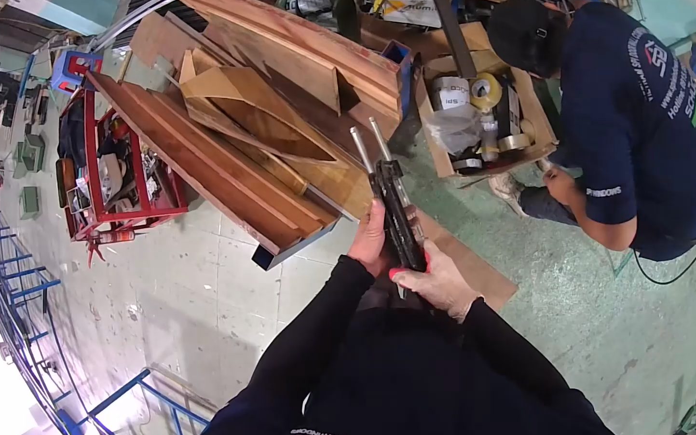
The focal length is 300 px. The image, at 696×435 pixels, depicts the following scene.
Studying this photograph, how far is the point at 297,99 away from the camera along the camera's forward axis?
1155 mm

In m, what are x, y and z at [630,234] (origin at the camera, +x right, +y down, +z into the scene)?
(0.511, 0.041, 0.358)

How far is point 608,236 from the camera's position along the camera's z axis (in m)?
0.388

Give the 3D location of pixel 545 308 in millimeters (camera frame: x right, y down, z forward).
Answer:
(1055, 517, 1305)

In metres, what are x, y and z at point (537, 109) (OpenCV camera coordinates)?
(0.666, -0.384, 0.849)

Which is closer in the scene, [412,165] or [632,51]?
[632,51]

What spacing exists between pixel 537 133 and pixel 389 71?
2.276 feet

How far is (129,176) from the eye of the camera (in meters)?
1.183

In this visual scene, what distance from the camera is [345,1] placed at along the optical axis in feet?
3.495

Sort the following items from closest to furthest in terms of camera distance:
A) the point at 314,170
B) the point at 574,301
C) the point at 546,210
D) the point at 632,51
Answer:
the point at 632,51, the point at 546,210, the point at 314,170, the point at 574,301

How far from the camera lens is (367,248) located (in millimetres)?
470

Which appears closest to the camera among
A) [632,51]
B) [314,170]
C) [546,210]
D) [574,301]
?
[632,51]

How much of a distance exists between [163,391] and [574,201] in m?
2.890

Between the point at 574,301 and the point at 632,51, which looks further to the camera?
the point at 574,301

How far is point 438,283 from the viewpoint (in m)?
0.447

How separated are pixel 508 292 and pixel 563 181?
2.351ft

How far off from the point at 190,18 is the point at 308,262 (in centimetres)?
163.8

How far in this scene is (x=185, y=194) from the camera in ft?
4.925

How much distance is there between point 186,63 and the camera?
908 millimetres

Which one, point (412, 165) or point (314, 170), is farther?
point (412, 165)

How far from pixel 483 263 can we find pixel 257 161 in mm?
1028

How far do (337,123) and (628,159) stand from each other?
1.008m

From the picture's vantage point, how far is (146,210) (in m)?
1.222
